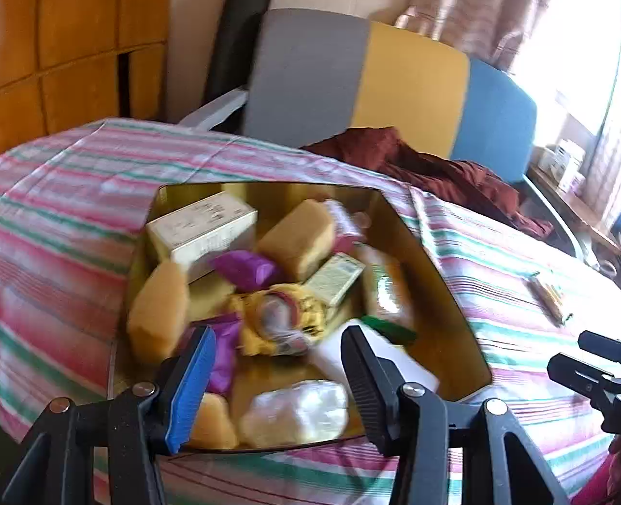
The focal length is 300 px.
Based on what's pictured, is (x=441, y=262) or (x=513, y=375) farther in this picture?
(x=441, y=262)

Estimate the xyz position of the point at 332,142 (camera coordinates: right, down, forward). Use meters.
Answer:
(0.054, -0.246, 0.638)

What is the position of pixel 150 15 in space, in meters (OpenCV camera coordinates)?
(-0.615, -0.976, 0.791)

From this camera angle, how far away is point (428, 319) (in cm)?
28.2

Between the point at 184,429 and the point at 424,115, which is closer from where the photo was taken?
the point at 184,429

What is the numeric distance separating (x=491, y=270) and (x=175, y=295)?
425 mm

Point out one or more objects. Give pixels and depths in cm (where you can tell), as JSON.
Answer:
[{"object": "pale carton", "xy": [202, 229], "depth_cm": 25.5}, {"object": "clear bag", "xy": [299, 413]}, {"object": "gold tray", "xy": [434, 273], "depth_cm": 27.7}]

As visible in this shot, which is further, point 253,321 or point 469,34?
point 469,34

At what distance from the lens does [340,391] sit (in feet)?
0.59

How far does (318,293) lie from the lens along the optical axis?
247mm

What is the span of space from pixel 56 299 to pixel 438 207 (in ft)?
1.89

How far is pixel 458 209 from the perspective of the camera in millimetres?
522

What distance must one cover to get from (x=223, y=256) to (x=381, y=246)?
195 mm

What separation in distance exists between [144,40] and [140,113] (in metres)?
0.33

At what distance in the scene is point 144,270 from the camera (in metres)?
0.23

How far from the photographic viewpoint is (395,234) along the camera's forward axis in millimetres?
338

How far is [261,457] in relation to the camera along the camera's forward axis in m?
0.17

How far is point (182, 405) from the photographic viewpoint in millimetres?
73
